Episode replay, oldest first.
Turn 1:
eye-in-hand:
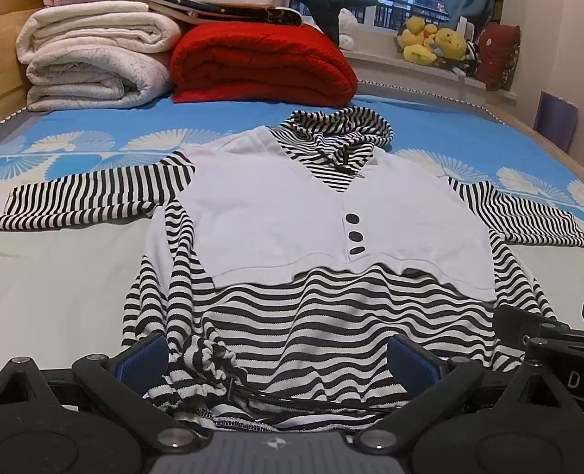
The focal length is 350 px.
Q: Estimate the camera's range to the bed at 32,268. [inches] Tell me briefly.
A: Depth: 11.5 in.
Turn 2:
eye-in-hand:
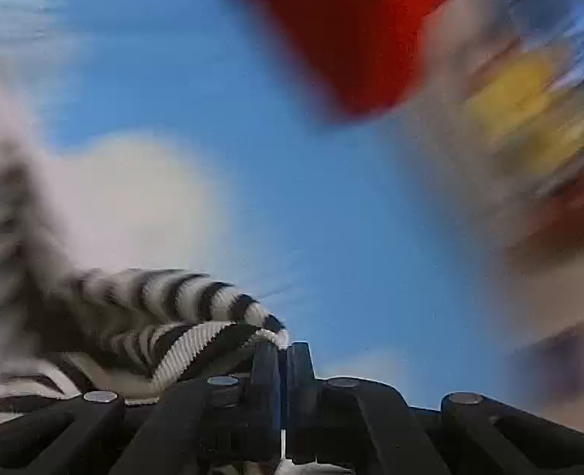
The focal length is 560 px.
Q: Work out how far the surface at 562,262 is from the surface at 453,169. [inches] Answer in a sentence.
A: I'd say 18.2 in.
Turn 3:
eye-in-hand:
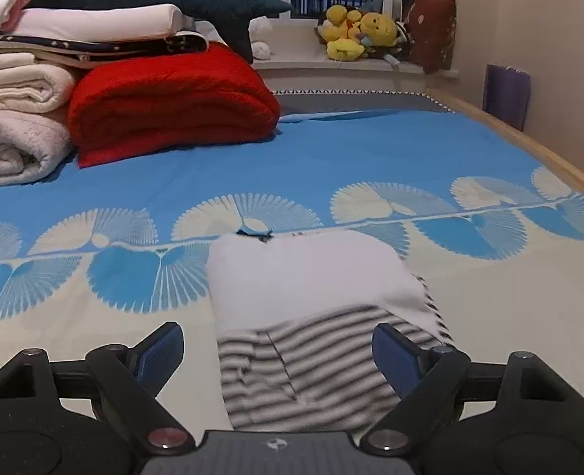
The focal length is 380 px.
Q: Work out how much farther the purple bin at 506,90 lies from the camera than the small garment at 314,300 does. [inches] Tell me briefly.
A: Approximately 35.1 in.
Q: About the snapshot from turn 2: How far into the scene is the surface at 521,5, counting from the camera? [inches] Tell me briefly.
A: About 72.8 in.
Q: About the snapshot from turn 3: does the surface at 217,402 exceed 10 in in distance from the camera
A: yes
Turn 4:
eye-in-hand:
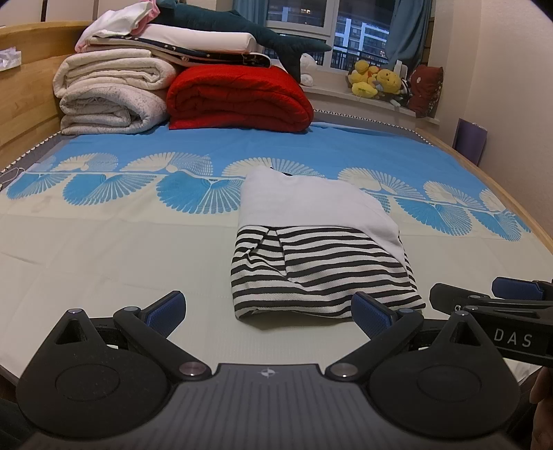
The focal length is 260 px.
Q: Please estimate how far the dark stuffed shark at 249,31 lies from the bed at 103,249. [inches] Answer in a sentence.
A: It's about 40.3 in.
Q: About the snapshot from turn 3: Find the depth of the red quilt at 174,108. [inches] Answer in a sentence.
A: The camera is 34.6 in from the red quilt at 174,108.
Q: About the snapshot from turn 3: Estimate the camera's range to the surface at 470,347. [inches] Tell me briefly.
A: Roughly 17.7 in from the viewpoint.
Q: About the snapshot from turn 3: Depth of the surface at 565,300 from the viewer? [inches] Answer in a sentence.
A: I'd estimate 20.3 in.
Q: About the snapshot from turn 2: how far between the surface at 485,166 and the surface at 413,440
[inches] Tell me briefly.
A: 53.3 in
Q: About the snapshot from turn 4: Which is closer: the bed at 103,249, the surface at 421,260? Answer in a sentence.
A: The bed at 103,249 is the nearer one.
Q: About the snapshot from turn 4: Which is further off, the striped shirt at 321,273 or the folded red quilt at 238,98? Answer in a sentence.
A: The folded red quilt sits farther back.
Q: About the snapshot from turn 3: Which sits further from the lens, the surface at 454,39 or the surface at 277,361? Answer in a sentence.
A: The surface at 454,39, it's more distant.
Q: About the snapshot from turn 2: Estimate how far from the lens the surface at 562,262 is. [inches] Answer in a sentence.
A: I'd estimate 58.3 in.
